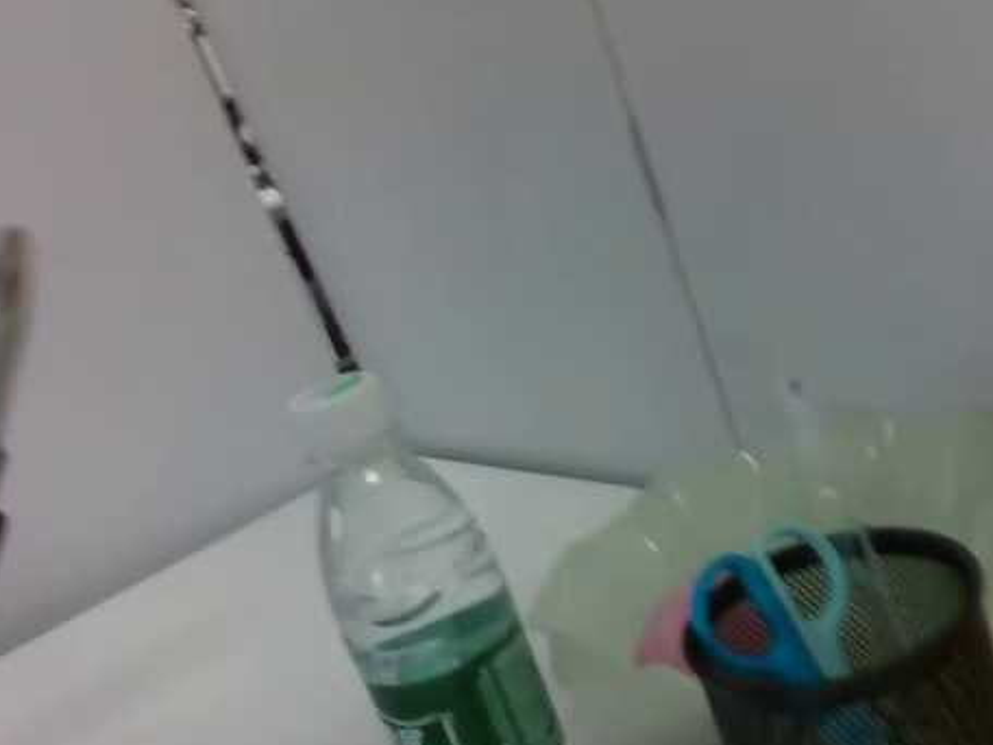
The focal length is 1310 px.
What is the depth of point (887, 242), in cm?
55.1
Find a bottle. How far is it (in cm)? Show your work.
Pixel: (414, 580)
Edge pixels: (351, 652), (505, 584)
Apparent span = √((505 − 351)² + (652 − 584)²) = 168 px
Physical span ≈ 5.7 cm
Depth = focal length × physical span ÷ apparent span = 1310 × 5.7 ÷ 168 = 44.4 cm
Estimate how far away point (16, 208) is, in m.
0.857
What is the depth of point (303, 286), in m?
0.980
